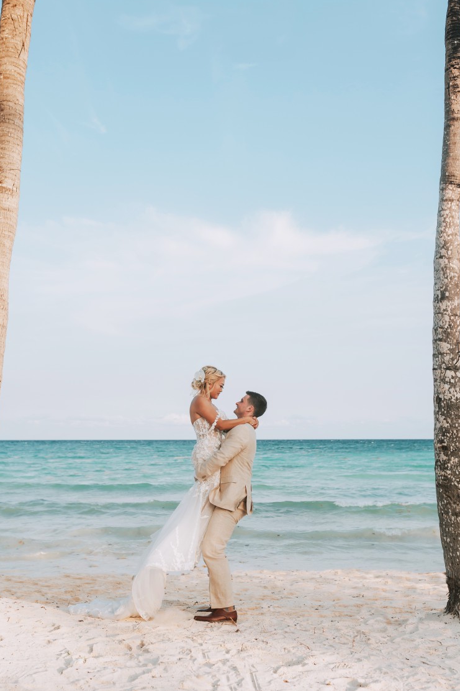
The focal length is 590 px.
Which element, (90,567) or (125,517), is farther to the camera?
(125,517)

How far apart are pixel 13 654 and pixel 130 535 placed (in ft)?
29.9

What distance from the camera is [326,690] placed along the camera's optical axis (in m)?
4.03

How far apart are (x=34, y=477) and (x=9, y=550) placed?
16642 millimetres

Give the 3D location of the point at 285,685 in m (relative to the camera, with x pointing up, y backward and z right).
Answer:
(-2.37, -4.11, 0.39)

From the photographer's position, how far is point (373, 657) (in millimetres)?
4741

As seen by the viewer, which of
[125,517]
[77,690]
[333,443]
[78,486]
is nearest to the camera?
[77,690]

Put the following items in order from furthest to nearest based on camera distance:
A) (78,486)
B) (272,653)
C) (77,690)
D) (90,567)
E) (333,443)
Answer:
(333,443) > (78,486) > (90,567) > (272,653) > (77,690)

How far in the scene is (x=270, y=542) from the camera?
12.5 m

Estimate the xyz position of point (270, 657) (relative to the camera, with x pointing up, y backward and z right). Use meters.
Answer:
(-2.48, -4.70, 0.33)

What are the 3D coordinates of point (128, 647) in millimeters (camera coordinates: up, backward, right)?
(-2473, -4825, -830)

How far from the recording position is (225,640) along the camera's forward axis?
5.10m

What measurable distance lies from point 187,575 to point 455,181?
6.74m

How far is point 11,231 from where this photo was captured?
628cm

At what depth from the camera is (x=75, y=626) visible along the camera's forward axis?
535 centimetres

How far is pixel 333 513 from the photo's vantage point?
1641 centimetres

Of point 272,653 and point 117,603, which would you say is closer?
point 272,653

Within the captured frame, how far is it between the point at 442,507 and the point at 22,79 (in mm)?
6273

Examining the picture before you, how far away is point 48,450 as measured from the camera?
55218mm

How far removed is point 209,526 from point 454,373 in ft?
9.17

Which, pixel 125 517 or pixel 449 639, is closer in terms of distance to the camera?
pixel 449 639

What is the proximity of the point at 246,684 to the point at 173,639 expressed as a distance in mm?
1151

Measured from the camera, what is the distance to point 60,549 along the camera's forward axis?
455 inches
